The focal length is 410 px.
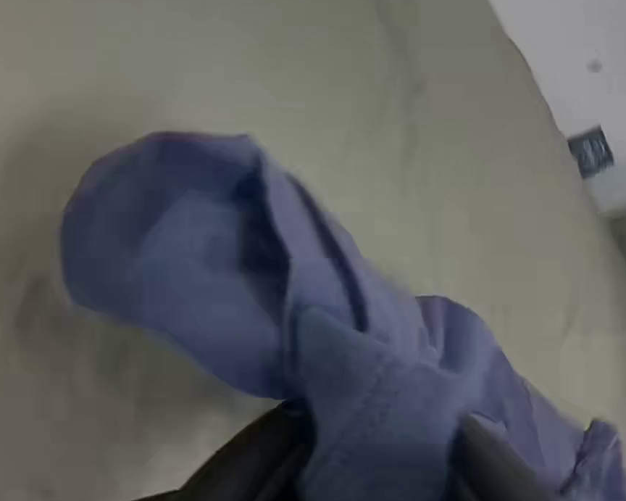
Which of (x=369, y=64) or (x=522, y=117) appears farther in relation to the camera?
(x=522, y=117)

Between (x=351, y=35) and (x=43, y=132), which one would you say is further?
(x=351, y=35)

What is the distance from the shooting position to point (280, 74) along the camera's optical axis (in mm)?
217

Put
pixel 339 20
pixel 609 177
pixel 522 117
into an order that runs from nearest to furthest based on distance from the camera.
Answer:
1. pixel 339 20
2. pixel 522 117
3. pixel 609 177

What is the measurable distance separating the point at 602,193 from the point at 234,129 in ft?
5.029

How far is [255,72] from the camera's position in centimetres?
20.5

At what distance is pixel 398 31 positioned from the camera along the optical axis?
1.153ft

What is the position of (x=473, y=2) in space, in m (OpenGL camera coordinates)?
(0.342, 0.549, -0.748)

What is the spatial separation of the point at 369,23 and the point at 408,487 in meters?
0.340

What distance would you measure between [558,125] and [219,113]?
4.204 ft

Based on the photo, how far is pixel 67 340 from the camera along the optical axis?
0.124 meters

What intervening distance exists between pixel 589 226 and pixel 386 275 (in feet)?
2.867

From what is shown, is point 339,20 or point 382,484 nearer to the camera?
point 382,484

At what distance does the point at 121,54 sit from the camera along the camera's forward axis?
0.152m

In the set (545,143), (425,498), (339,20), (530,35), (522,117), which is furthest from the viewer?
(530,35)

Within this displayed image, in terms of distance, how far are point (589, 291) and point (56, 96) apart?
2.604 feet

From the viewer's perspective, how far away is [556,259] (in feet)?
1.721

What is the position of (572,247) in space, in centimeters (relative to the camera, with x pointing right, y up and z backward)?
(45.5, -0.2, -62.7)

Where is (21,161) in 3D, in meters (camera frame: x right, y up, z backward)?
(-0.103, 0.028, -0.120)

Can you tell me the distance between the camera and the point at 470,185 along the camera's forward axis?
0.363 meters

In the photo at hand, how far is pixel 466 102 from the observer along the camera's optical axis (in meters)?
0.431

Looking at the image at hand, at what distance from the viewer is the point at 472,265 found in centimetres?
32.0

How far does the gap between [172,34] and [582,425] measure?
57.4 centimetres
